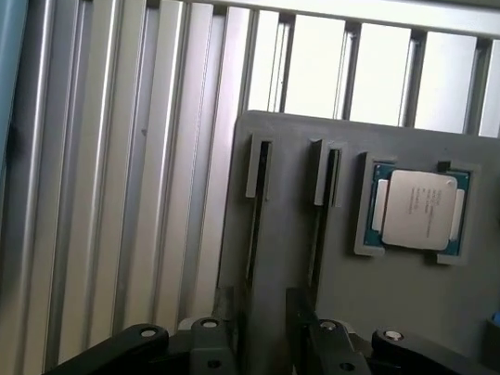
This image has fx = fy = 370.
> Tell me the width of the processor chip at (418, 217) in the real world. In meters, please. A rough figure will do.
Roughly 0.04 meters.
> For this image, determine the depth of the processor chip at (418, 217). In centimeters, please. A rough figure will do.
About 20 centimeters.
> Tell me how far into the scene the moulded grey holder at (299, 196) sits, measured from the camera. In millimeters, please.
It's roughly 215 millimeters from the lens.
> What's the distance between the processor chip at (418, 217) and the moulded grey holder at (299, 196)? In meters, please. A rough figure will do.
approx 0.07 meters
